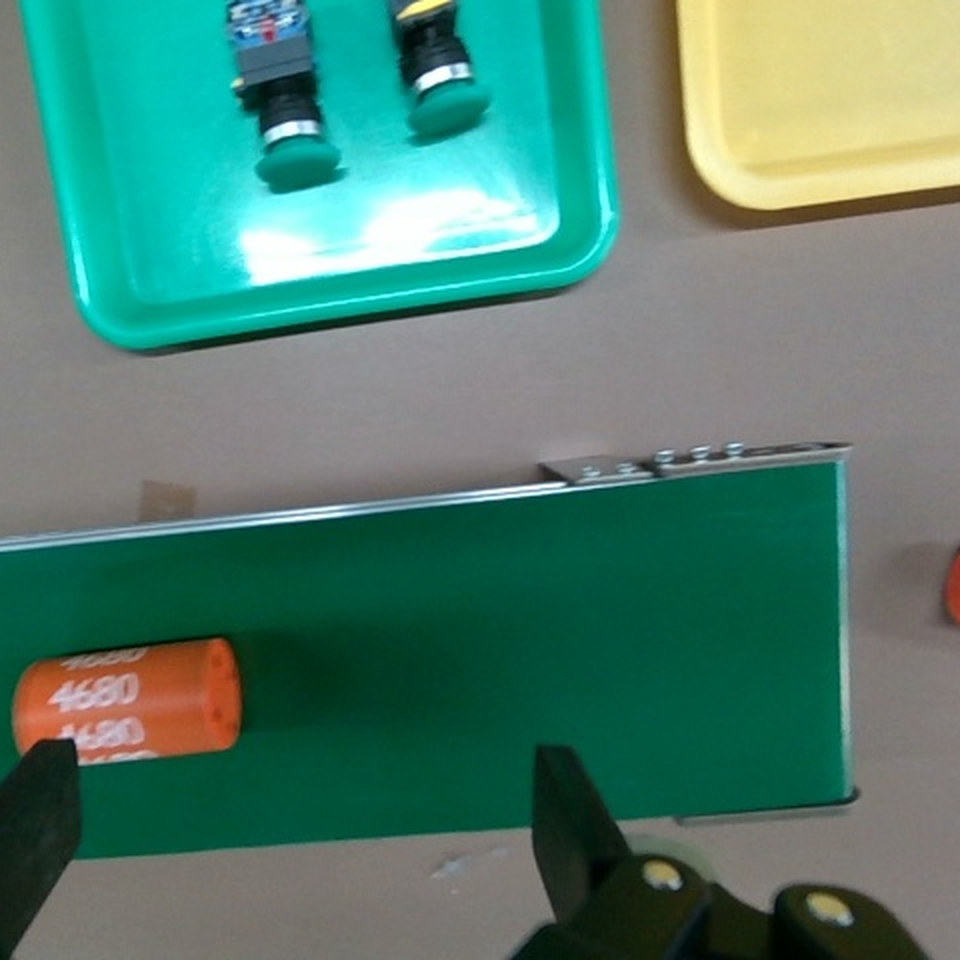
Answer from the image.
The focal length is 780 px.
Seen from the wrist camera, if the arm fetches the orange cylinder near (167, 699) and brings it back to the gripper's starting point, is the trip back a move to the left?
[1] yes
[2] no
2
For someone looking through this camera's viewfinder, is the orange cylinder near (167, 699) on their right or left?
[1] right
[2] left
2
